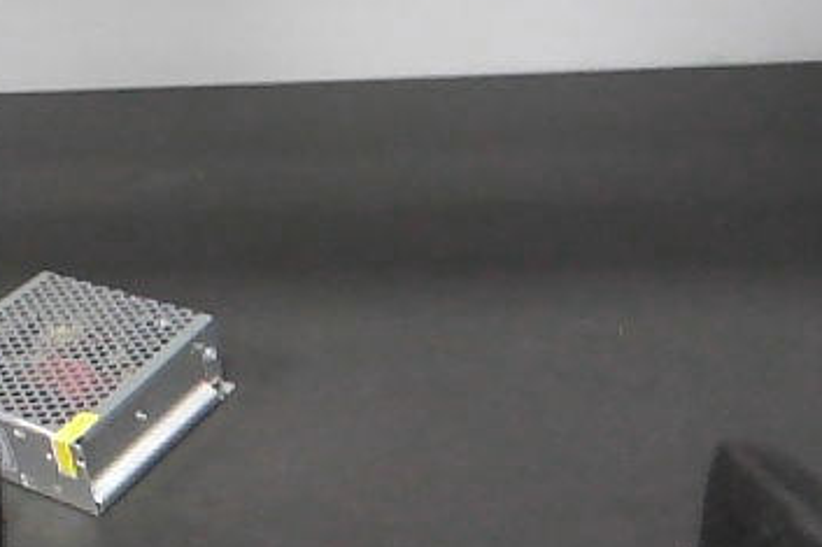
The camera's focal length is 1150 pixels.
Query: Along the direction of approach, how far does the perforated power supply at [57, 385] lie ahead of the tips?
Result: 35.0 centimeters
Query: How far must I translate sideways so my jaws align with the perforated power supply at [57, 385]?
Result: 12.5 centimeters left
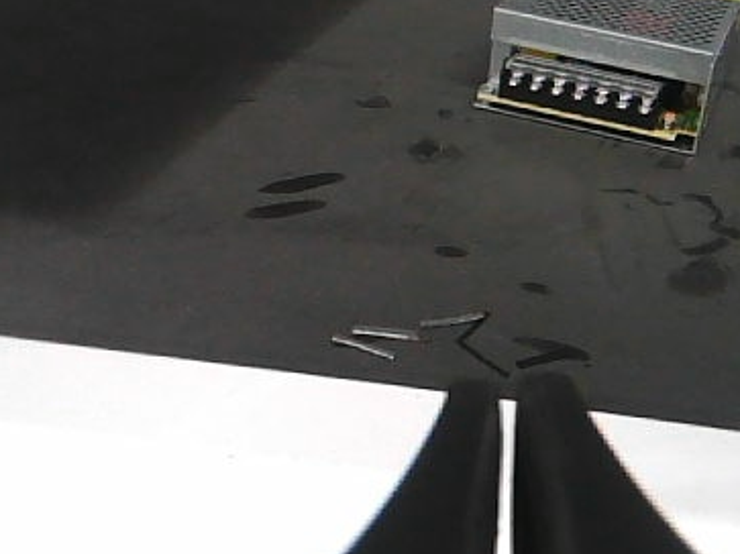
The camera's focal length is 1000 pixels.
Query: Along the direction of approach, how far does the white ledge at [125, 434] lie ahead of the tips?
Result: 7.8 centimeters
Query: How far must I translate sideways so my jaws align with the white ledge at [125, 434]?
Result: 7.8 centimeters left
